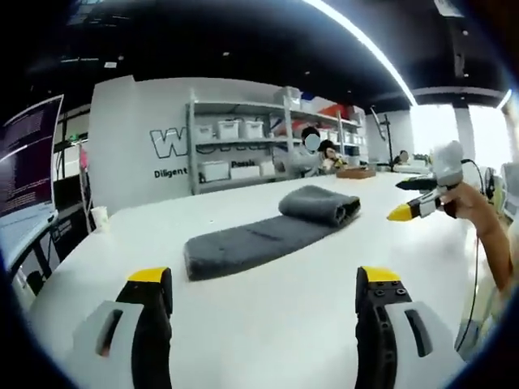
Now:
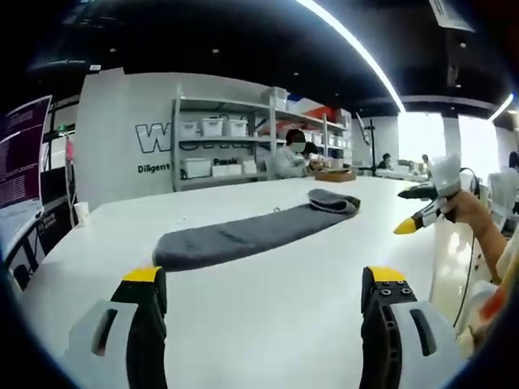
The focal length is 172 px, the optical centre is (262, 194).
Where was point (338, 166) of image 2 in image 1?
[355, 163]
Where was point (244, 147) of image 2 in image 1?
[261, 148]
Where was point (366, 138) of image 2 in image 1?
[382, 133]
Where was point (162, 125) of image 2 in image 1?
[177, 129]
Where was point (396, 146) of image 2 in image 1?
[411, 140]
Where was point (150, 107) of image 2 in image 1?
[164, 112]
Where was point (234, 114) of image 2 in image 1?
[249, 116]
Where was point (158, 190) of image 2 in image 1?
[176, 194]
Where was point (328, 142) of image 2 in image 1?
[344, 139]
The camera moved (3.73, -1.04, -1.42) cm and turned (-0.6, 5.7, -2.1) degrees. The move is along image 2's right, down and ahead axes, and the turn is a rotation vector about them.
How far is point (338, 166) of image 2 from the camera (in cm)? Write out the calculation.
In image 1: (355, 163)
Lens distortion: too large to triangulate
Estimated depth ~ 415.7 cm
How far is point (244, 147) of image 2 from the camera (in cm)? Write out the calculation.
In image 1: (261, 148)
Lens distortion: small
Corrected for the turn = (261, 148) rotated by (0.6, -5.7, 2.1) degrees = (246, 146)
Parallax in x = 246 - 244 = 2 px, too small to triangulate
Estimated depth ~ 310.6 cm
